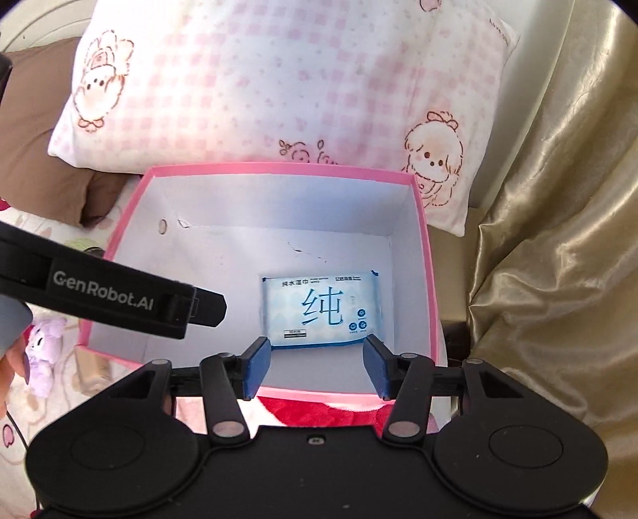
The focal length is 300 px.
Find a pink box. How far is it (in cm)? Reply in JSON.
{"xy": [279, 170], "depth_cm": 27.2}
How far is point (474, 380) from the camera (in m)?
0.076
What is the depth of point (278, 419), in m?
0.263
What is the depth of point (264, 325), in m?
0.287
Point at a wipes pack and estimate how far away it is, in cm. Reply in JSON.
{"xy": [322, 310], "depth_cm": 29.4}
